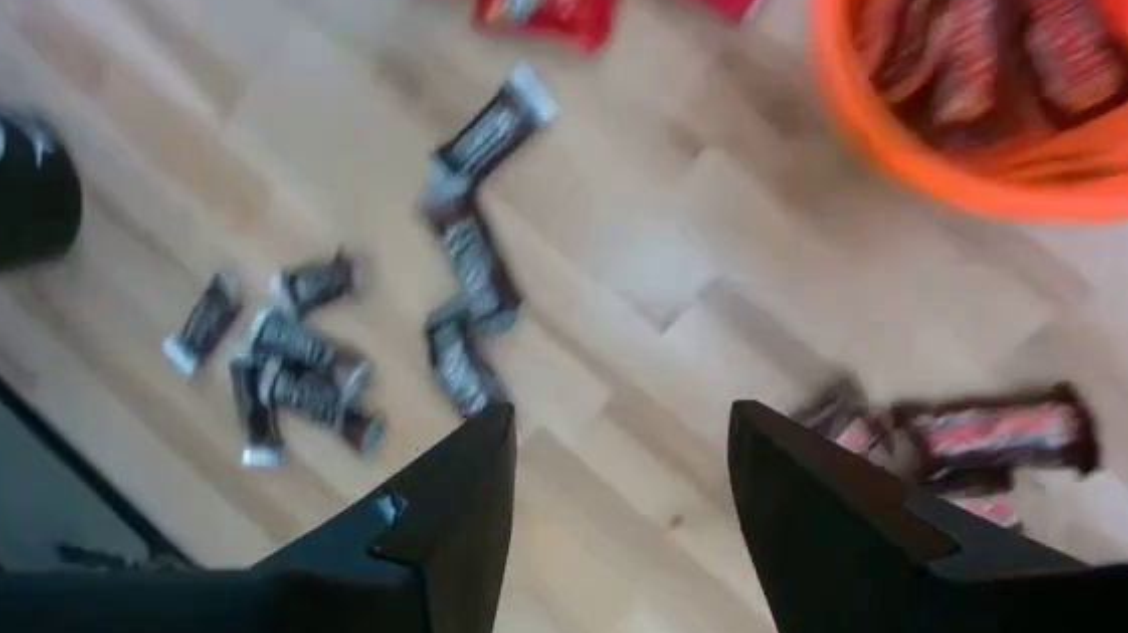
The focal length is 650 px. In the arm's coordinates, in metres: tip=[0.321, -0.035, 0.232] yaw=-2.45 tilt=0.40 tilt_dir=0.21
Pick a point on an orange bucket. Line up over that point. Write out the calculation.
Orange bucket: pixel (1112, 169)
Going straight down, the gripper lands at: (762, 283)
Gap right in the image ≈ 0.117 m
Gap up in the image ≈ 0.051 m
Image right, in the arm's axes = (cos(yaw), sin(yaw)) = (cos(-2.45), sin(-2.45)) = (-0.770, -0.638)
Image up, in the arm's axes = (-sin(yaw), cos(yaw)) = (0.638, -0.770)
Move = gap right × image right + gap up × image up = 0.117 × (-0.770, -0.638) + 0.051 × (0.638, -0.770) = (-0.058, -0.114) m
Goal = tip + move = (0.321, -0.035) + (-0.058, -0.114) = (0.263, -0.149) m
Distance to move = √((-0.058)² + (-0.114)²) = 0.128 m
Lined up to begin with (within 0.02 m)? 0.128 ≥ 0.02, so no
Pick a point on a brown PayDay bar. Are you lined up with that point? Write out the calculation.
Brown PayDay bar: pixel (188, 346)
Going straight down, the gripper lands at: (762, 283)
Gap right in the image ≈ -0.358 m
Gap up in the image ≈ -0.055 m
Image right, in the arm's axes = (cos(yaw), sin(yaw)) = (cos(-2.45), sin(-2.45)) = (-0.770, -0.638)
Image up, in the arm's axes = (-sin(yaw), cos(yaw)) = (0.638, -0.770)
Move = gap right × image right + gap up × image up = -0.358 × (-0.770, -0.638) + (-0.055) × (0.638, -0.770) = (0.241, 0.271) m
Goal = tip + move = (0.321, -0.035) + (0.241, 0.271) = (0.562, 0.236) m
Distance to move = √(0.241² + 0.271²) = 0.363 m
Lined up (within 0.02 m)? 0.363 ≥ 0.02, so no
